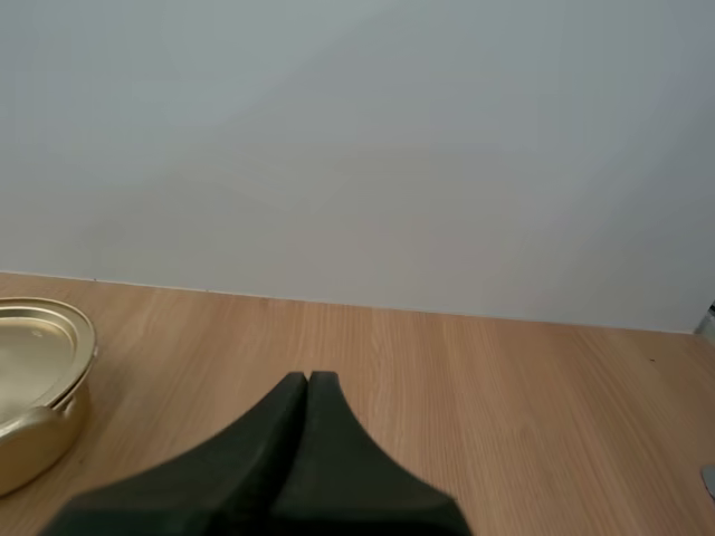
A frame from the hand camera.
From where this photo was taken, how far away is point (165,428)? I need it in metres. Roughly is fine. Around 0.36 m
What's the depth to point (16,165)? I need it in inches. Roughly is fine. Around 18 in
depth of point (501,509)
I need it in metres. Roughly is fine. Around 0.33 m
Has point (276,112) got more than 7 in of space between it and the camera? Yes
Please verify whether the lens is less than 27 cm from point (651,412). No
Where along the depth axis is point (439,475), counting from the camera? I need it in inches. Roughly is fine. Around 14 in
